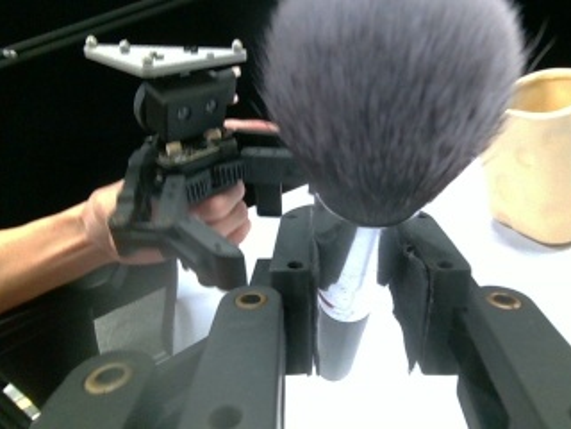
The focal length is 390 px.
Question: Ranking the spot at pixel (16,322) and the spot at pixel (225,179) by distance from the camera, which comes out farther?
Answer: spot at pixel (16,322)

Question: Looking at this photo, would you say the spot at pixel (484,226) is nearer to the camera than the spot at pixel (432,360)? Write 1 for yes and 0 for no.
Answer: 0

Question: What is the distance between the camera and the spot at pixel (539,170) (mm)?
Answer: 248

Question: In this picture, how far from the camera is the spot at pixel (313,138) (mm)?
Answer: 63

Question: How far away from the viewer does the spot at pixel (239,295) sit (mm)?
Answer: 72

